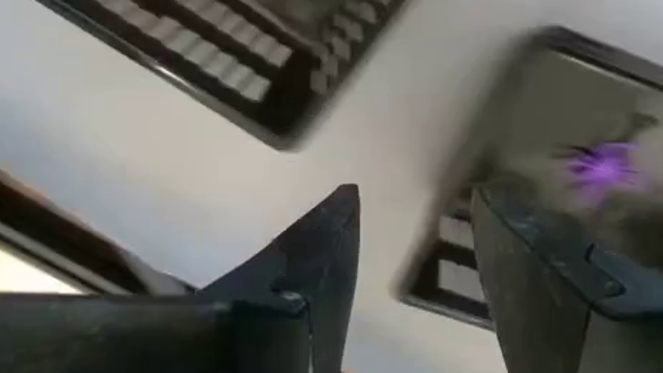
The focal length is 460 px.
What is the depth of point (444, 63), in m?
0.177
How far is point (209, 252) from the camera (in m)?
0.211
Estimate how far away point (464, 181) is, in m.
0.197
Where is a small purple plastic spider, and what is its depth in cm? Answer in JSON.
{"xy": [599, 164], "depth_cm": 18.9}
